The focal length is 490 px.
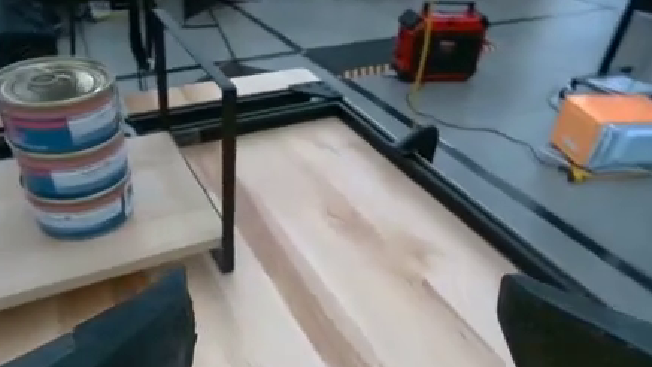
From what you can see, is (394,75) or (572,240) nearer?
(572,240)

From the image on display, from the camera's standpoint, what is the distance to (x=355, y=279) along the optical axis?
445mm

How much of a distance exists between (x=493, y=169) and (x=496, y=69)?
136.6 centimetres

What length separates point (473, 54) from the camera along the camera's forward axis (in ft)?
10.18

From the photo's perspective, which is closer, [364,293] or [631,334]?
[631,334]

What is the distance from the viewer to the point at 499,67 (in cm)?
344.4

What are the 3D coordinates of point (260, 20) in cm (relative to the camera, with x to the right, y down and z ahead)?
(-51.7, -127.1, 383.5)

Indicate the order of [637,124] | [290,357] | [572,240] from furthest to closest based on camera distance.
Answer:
[637,124], [572,240], [290,357]

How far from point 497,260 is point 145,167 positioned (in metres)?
0.36

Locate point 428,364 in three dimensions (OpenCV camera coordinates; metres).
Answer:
(0.081, 0.143, 0.375)

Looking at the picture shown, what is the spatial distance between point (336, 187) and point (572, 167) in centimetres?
212.9

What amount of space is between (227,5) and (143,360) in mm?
4395

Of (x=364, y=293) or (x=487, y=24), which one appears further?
(x=487, y=24)

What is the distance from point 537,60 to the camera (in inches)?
142.17

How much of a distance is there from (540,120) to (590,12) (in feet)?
8.80

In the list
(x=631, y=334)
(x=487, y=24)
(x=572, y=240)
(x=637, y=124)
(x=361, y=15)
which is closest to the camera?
(x=631, y=334)

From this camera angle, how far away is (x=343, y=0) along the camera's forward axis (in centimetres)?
452.2

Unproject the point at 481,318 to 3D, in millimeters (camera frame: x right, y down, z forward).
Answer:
(135, 118, 420)

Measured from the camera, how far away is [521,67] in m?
3.47

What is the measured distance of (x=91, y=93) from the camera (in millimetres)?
348

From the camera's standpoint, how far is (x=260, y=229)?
1.621 ft

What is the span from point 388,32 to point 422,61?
122.1 cm

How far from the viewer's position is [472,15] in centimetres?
301.0
